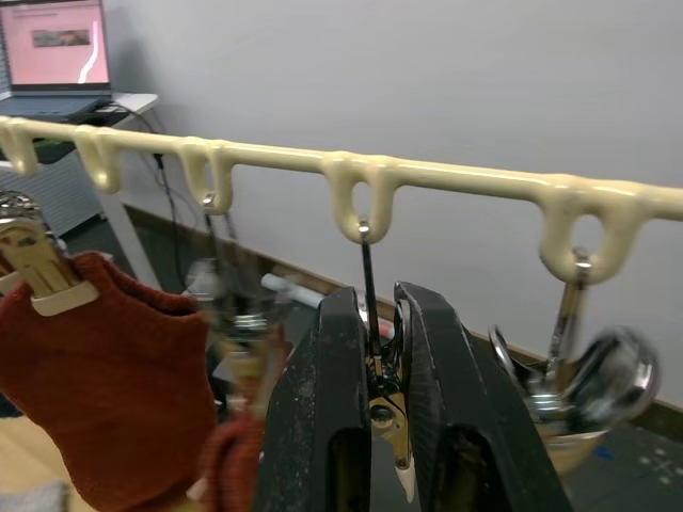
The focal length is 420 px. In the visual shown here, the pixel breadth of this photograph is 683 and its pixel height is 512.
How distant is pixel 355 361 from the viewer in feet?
0.226

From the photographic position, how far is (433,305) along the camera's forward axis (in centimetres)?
8.4

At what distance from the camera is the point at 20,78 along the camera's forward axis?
41.70 inches

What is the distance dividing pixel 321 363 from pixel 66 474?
309 mm

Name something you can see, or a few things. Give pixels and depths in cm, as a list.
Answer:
- metal clip (386, 410): 8.8 cm

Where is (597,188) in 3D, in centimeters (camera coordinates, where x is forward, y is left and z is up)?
(9.4, -5.7, 1.5)

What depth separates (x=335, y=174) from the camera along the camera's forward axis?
10.9cm

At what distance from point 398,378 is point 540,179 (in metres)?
0.055

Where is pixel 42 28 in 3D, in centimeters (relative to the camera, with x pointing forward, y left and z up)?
(102.6, 75.5, 56.9)

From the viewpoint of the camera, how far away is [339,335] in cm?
7.4

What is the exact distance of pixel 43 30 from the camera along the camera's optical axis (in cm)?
102.6

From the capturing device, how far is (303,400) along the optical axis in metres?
0.064

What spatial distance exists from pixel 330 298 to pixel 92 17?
125.1 cm

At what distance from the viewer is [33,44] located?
40.80 inches
